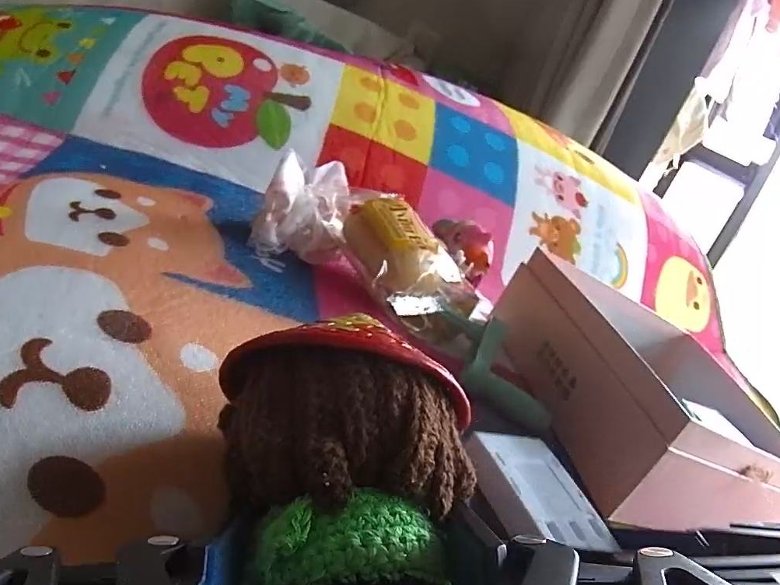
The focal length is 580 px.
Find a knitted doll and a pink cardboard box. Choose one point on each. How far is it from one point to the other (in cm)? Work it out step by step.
Knitted doll: at (342, 428), depth ≈ 12.9 cm
Pink cardboard box: at (666, 443), depth ≈ 24.9 cm
Difference across the image ≈ 15.8 cm
Depth difference = 24.9 - 12.9 = 12.0 cm
Straight-line distance = √(difference across the image² + depth difference²) = √(15.8² + 12.0²) = 19.8 cm
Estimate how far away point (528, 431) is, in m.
0.31
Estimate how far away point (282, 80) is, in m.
0.47
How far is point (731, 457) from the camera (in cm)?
25.9
